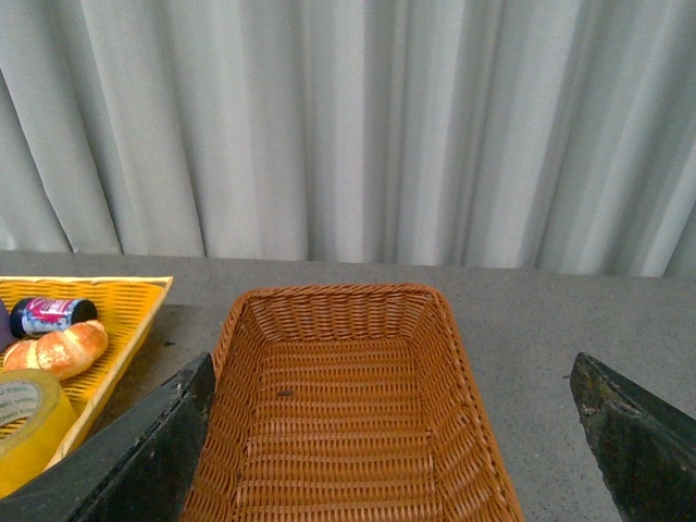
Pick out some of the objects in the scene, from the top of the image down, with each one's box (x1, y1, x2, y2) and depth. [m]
- yellow plastic basket: [0, 277, 173, 467]; 0.542 m
- brown woven basket: [182, 284, 523, 522]; 0.429 m
- purple object: [0, 299, 17, 353]; 0.504 m
- croissant: [3, 320, 108, 380]; 0.451 m
- yellow tape roll: [0, 370, 76, 498]; 0.383 m

